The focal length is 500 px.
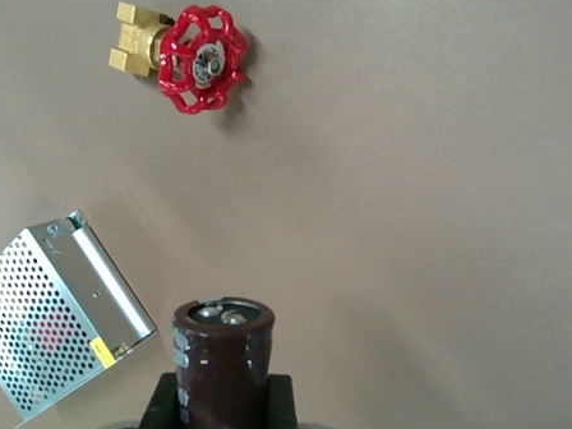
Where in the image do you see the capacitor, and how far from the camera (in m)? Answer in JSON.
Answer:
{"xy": [220, 407], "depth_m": 0.133}

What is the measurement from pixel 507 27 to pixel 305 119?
0.098 meters

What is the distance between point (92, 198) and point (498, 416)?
268 millimetres

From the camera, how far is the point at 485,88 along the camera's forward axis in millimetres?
228

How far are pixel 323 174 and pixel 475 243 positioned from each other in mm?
81

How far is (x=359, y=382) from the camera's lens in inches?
10.92

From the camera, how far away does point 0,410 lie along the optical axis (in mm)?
395

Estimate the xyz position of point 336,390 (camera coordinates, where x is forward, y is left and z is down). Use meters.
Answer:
(0.283, -0.029, 0.101)

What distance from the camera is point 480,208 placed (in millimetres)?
238

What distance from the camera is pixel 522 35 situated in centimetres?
21.9

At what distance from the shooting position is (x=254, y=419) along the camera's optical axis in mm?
138

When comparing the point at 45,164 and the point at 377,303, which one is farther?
the point at 45,164

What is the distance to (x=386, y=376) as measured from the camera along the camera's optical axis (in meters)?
0.271

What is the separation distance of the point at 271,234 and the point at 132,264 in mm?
102

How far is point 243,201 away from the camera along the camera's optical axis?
27.9cm

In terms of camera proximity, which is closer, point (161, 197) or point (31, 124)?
point (161, 197)

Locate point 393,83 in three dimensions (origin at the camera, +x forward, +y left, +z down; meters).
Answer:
(0.240, -0.051, -0.062)

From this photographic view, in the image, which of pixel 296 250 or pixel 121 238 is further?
pixel 121 238
